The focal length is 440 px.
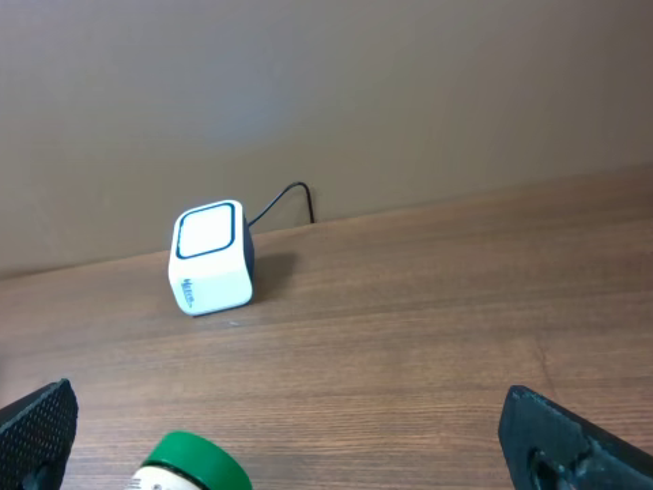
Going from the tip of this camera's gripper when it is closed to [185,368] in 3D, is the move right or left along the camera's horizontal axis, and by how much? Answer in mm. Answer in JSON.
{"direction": "left", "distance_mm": 127}

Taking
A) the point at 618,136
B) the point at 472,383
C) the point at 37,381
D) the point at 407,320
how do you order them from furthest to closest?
the point at 618,136 → the point at 37,381 → the point at 407,320 → the point at 472,383

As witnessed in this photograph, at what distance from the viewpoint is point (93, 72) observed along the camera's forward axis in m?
0.565

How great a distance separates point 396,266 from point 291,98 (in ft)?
0.830

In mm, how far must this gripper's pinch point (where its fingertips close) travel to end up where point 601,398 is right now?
277

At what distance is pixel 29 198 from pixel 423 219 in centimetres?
61.1

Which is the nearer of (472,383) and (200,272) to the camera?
(472,383)

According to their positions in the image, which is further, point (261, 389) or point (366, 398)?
point (261, 389)

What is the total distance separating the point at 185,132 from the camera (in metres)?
0.595

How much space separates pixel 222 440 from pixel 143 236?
1.473 feet

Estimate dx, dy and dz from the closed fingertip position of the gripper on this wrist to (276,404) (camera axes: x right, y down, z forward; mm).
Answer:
(-31, 92, 251)

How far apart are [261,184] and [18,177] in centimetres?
39.5

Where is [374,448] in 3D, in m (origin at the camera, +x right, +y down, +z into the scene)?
(0.031, 0.134, 0.294)

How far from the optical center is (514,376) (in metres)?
0.323

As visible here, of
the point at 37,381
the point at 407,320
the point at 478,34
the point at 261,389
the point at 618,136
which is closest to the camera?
the point at 261,389

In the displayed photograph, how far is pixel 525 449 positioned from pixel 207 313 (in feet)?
1.439

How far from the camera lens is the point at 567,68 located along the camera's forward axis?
52.3cm

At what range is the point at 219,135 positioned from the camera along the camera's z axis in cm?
59.3

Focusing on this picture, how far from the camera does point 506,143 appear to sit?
1.867 ft

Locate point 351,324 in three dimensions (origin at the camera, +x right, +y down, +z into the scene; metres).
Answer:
(0.022, 0.074, 0.415)

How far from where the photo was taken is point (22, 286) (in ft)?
2.305

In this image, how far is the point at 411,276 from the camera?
0.462m

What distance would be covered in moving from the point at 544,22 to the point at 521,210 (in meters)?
0.206

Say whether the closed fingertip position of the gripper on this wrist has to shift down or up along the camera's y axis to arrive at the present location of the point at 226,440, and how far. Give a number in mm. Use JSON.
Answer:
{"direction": "down", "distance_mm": 112}

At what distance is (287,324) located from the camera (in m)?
0.437

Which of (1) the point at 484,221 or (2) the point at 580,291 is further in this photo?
(1) the point at 484,221

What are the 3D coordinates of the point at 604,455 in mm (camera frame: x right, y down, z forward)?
(41, 31, 69)
